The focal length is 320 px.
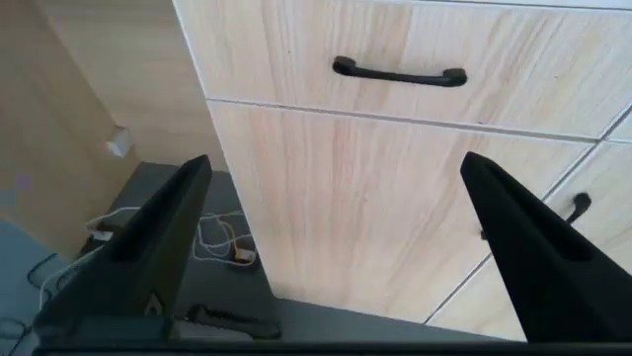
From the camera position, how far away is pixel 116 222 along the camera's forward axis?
4.125ft

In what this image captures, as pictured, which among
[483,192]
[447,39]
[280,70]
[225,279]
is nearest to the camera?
[483,192]

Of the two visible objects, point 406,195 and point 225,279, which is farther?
point 225,279

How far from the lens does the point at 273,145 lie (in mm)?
474

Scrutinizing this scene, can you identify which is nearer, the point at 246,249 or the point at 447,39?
the point at 447,39

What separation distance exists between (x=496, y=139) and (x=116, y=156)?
4.580 feet

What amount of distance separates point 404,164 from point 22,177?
1136 mm

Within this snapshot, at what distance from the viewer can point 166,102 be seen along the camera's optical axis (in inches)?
45.41

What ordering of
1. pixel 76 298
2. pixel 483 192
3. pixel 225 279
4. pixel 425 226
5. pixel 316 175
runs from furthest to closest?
pixel 225 279, pixel 425 226, pixel 316 175, pixel 483 192, pixel 76 298

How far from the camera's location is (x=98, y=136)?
1.222m

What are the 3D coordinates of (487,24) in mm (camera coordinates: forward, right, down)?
(290, 154, -140)

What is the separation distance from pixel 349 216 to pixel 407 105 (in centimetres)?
29.8

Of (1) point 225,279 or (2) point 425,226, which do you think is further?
(1) point 225,279

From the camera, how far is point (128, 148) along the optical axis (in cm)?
137.7

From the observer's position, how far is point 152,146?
4.560 ft

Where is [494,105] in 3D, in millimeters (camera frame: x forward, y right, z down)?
(363, 200, -83)

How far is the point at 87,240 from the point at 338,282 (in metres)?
1.002

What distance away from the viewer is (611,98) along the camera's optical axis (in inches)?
13.25

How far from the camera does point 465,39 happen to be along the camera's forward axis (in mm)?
304

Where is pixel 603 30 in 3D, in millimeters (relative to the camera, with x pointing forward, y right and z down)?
(282, 250, -130)

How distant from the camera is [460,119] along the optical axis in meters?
0.387

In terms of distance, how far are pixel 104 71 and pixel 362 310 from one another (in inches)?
45.93

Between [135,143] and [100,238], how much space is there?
41.1 cm
